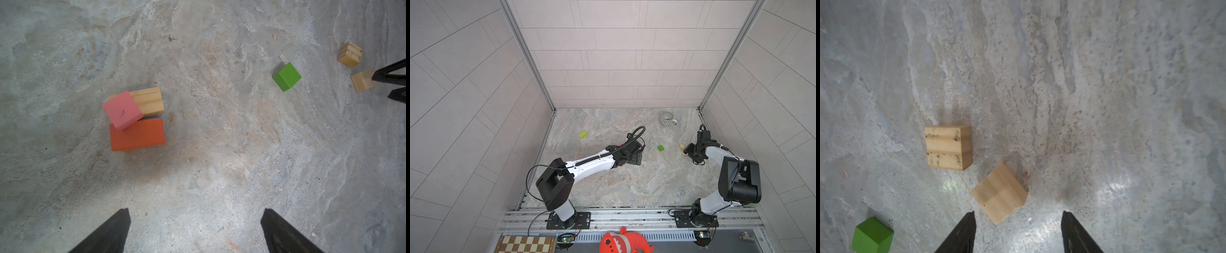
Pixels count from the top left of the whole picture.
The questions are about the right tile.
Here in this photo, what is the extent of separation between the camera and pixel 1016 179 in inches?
4.28

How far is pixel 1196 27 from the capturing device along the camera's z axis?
85 mm

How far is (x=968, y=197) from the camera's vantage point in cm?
12.5

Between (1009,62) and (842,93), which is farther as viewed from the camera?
(842,93)

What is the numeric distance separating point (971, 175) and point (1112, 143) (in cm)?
10.6

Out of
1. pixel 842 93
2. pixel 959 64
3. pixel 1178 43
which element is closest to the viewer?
pixel 1178 43

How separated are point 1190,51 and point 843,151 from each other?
291 millimetres

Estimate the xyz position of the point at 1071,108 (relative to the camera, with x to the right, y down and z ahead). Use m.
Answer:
(0.031, -0.010, 0.101)

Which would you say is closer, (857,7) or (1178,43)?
(1178,43)

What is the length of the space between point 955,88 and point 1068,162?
3.89 inches

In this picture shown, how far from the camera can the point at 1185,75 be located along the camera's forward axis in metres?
0.09

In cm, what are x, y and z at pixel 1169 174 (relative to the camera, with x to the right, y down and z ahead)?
(8.8, 2.7, 9.3)

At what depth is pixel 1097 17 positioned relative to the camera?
9.3cm

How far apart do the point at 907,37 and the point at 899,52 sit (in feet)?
0.04

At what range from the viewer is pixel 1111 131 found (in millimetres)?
97

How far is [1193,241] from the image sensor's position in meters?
0.09

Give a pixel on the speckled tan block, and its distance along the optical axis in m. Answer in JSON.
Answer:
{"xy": [948, 147], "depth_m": 0.107}

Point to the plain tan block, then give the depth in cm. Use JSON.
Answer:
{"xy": [999, 192], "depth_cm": 10.2}

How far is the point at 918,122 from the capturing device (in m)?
0.13
